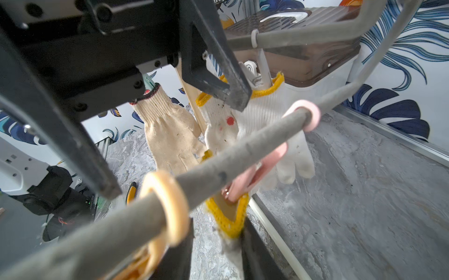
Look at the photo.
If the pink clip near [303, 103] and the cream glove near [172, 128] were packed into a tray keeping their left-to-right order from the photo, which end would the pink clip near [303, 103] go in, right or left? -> right
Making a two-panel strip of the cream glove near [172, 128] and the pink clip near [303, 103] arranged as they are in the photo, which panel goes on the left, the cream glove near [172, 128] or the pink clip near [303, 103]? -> the cream glove
